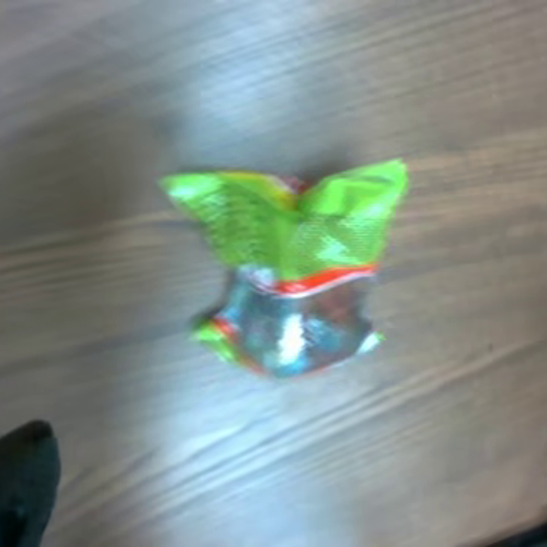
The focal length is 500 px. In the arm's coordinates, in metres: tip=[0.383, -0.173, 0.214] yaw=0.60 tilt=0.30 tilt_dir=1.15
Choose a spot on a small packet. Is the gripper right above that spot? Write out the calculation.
Small packet: at (295, 233)
Where the gripper would land: (211, 235)
Gap right in the image ≈ 0.042 m
Gap up in the image ≈ 0.004 m
Image right, in the arm's axes = (cos(yaw), sin(yaw)) = (cos(0.60), sin(0.60)) = (0.825, 0.565)
Image up, in the arm's axes = (-sin(yaw), cos(yaw)) = (-0.565, 0.825)
Move = gap right × image right + gap up × image up = 0.042 × (0.825, 0.565) + 0.004 × (-0.565, 0.825) = (0.032, 0.027) m
Target = tip + move = (0.383, -0.173) + (0.032, 0.027) = (0.415, -0.146) m
Distance to move = √(0.032² + 0.027²) = 0.042 m
Lined up (within 0.02 m)? 0.042 ≥ 0.02, so no
